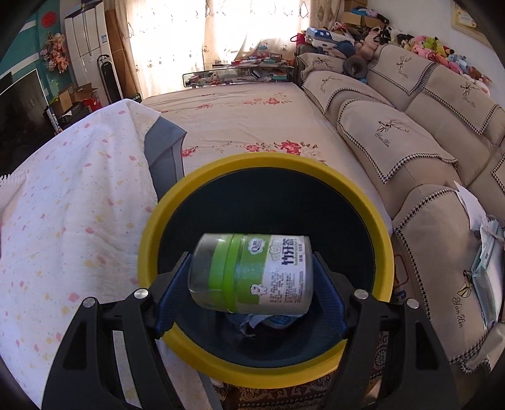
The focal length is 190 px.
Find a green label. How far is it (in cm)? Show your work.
Pixel: (252, 273)
Edge pixels: (236, 269), (306, 270)
Span in pixels = sqrt((306 - 236)**2 + (270 - 269)**2) = 70 px
Actual span ~ 3.7 cm
Depth = focal length * actual span / span in pixels = 190 * 3.7 / 70 = 10.0 cm
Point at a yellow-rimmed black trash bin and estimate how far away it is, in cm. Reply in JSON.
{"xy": [265, 167], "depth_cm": 22.4}
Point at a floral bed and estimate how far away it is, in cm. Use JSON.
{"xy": [240, 120], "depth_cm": 123.7}
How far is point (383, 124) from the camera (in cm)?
70.9
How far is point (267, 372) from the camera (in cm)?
9.5
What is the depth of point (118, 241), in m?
0.15
